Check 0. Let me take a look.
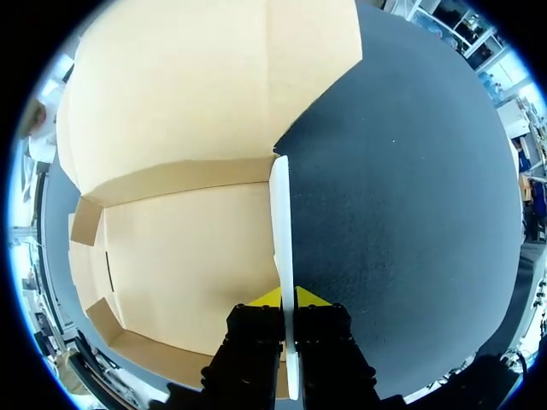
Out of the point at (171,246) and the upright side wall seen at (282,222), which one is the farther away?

The point at (171,246)

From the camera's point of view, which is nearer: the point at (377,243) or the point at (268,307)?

The point at (268,307)

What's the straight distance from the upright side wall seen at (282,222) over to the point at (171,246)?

9.3 centimeters

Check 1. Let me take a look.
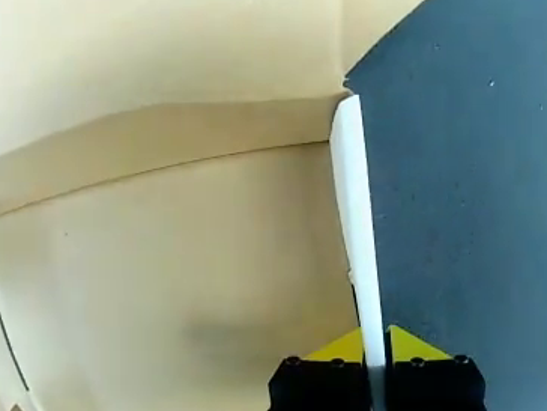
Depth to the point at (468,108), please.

10.2 centimeters

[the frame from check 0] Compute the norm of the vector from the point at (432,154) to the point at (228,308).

20.9 centimeters

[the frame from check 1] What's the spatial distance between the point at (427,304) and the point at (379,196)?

4.5 centimeters

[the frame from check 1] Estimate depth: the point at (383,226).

10.4 centimeters

